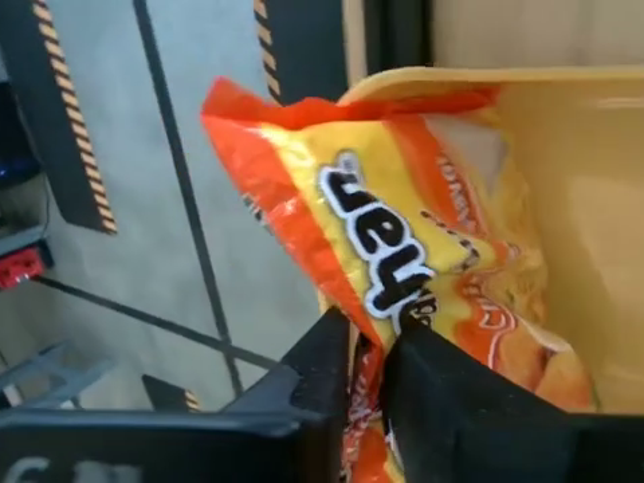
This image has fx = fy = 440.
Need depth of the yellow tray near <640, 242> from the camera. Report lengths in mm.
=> about 151 mm
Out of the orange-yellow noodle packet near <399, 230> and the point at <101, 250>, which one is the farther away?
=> the point at <101, 250>
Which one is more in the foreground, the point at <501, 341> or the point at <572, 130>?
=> the point at <501, 341>
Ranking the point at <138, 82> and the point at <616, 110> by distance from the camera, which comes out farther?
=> the point at <138, 82>
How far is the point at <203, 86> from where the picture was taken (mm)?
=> about 1327 mm
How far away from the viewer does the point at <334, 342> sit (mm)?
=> about 83 mm
